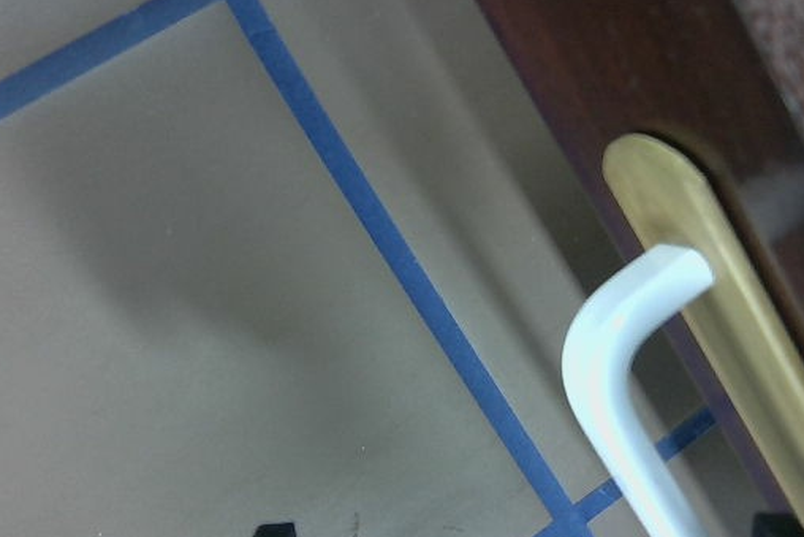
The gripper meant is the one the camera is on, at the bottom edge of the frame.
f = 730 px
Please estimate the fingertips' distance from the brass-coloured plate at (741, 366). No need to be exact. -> Around 6 cm
